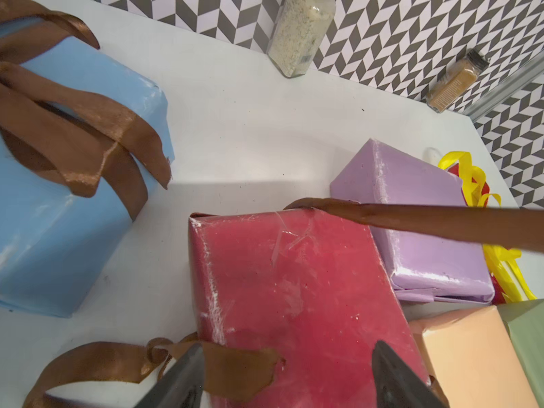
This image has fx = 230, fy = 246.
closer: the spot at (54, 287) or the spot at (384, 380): The spot at (384, 380).
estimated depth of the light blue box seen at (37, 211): 0.100 meters.
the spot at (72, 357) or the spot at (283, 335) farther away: The spot at (72, 357).
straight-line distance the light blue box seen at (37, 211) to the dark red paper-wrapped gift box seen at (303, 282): 0.132 meters.
